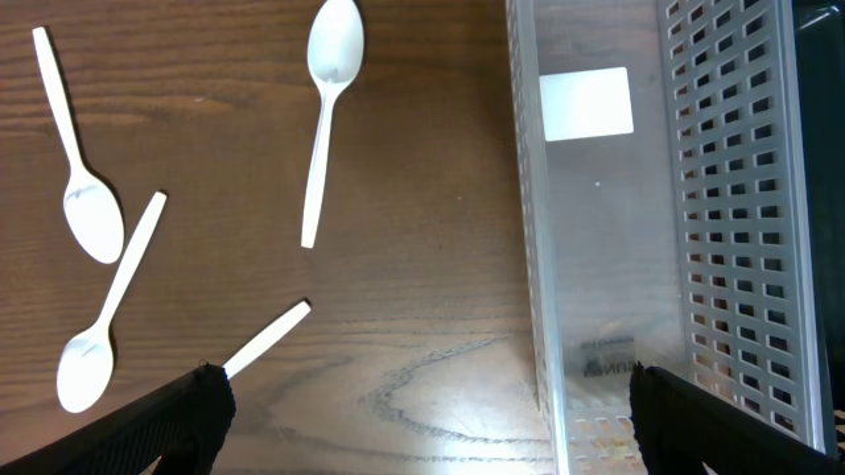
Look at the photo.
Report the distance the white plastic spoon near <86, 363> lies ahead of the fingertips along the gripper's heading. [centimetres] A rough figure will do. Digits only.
16
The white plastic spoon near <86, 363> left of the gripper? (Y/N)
Y
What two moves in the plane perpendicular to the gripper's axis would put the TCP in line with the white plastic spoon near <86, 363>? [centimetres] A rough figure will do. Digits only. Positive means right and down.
[-24, 14]
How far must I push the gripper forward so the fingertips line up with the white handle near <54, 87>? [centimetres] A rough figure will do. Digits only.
24
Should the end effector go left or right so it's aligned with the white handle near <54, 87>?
left
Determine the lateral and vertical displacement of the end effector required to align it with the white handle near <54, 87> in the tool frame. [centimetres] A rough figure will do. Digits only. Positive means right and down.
[-26, -4]
